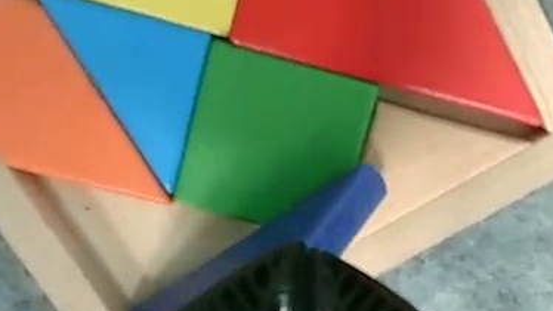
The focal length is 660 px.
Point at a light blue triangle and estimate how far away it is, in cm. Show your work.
Location: (142, 59)
Edge pixels: (101, 92), (194, 29)
Size in pixels = √((194 − 101)² + (92 − 29)²) = 112 px
True size ≈ 2.2 cm
Distance from the camera = focal length × true size ÷ size in pixels = 660 × 2.2 ÷ 112 = 13.0 cm
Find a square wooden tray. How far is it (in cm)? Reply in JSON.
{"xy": [96, 248], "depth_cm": 14.7}
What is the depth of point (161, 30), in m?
0.131
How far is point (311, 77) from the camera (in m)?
0.134
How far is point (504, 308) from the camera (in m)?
0.158
